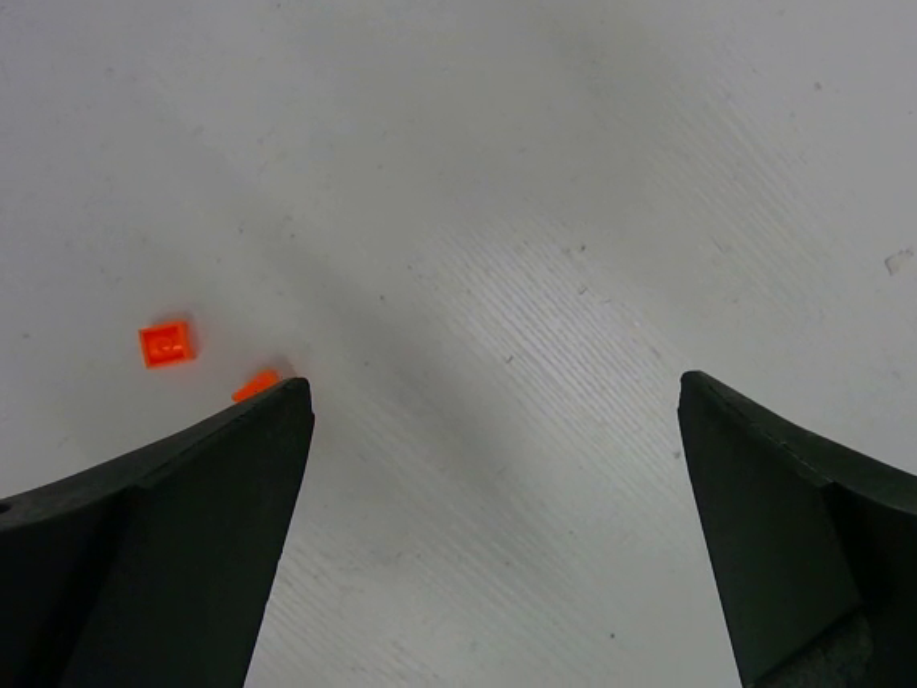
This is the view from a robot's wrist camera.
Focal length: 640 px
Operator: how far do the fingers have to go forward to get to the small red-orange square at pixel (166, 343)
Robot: 6.8 cm
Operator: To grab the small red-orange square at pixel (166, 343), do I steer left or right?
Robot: left
